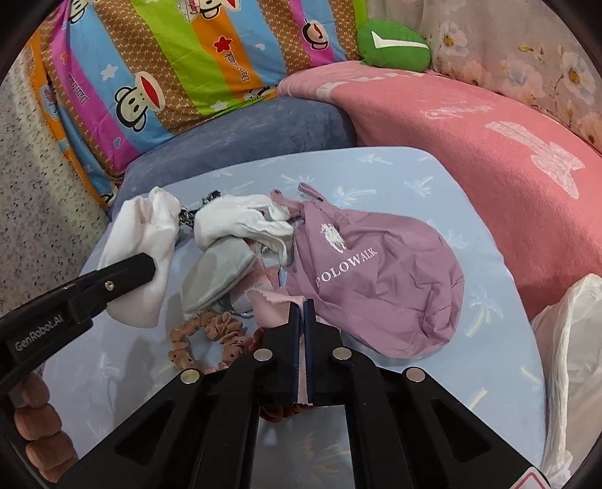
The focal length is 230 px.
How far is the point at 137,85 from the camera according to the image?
0.485 metres

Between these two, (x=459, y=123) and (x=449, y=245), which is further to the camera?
(x=459, y=123)

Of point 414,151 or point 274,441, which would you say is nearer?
point 274,441

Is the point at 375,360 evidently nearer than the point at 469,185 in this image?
Yes

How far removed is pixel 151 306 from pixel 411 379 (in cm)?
14.7

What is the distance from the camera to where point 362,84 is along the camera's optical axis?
0.515 meters

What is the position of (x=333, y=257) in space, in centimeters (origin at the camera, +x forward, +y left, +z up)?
(15.5, -2.1, -0.3)

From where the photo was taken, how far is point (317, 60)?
744mm

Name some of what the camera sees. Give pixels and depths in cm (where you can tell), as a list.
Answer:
- brown scrunchie (211,331): 17.6 cm
- pink cloth (276,305)
- grey sock (218,278): 18.1 cm
- white plastic trash bag (572,361)
- purple drawstring bag (376,285): 15.0 cm

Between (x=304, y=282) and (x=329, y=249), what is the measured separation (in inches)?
1.11

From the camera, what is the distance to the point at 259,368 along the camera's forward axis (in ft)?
0.232

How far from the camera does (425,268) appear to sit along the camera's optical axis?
15.1cm

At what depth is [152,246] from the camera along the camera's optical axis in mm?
125

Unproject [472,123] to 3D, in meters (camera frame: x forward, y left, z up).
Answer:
(0.280, -0.299, 0.227)

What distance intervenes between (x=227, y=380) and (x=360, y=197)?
9.64 inches

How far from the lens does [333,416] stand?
0.127 m

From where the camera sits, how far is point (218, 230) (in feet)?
0.671

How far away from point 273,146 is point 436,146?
1.290 feet
